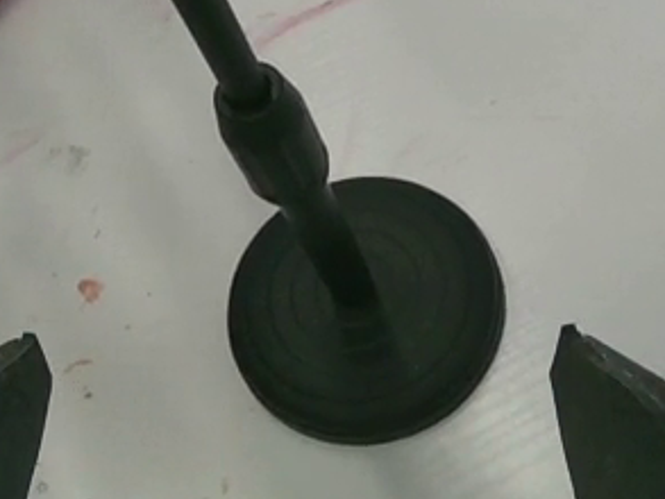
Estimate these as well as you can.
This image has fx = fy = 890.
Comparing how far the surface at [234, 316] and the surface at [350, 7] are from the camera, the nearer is the surface at [234, 316].
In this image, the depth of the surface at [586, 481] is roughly 13.2 cm.
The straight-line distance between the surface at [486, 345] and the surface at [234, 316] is 10.1 cm.
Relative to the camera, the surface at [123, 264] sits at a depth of 39.3 cm.
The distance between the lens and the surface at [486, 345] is 33.0 cm.
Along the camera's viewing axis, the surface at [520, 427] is 32.1 cm out.
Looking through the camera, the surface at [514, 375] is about 33.1 cm away.
